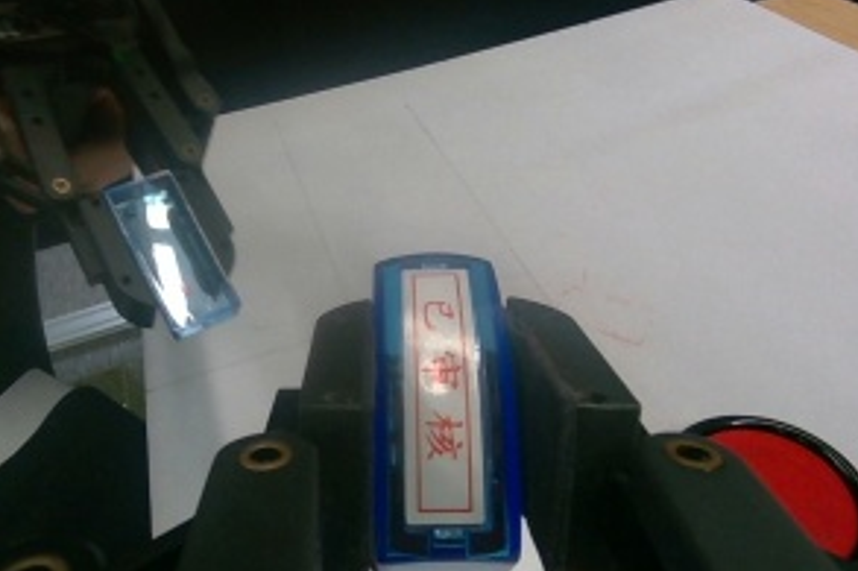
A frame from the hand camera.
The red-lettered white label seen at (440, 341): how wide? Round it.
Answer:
1 cm
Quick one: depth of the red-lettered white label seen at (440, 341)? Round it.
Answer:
9 cm
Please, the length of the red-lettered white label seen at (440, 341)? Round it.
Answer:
4 cm
